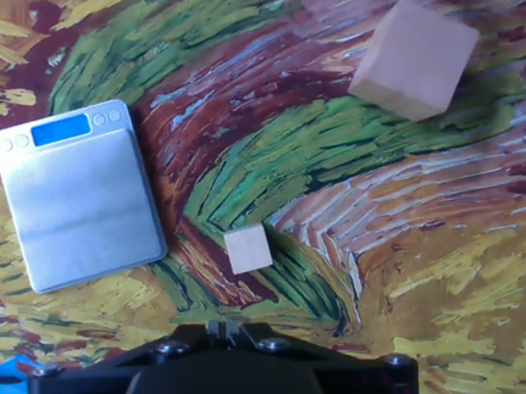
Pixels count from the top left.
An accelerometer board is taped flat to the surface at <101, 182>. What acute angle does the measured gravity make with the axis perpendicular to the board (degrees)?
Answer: 2 degrees
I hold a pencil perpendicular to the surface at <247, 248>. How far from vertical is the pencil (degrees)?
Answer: 1 degree
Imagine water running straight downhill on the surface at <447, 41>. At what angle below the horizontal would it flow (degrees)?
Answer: 4 degrees
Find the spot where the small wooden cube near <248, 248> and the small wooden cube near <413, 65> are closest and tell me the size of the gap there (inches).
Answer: 4.7 inches
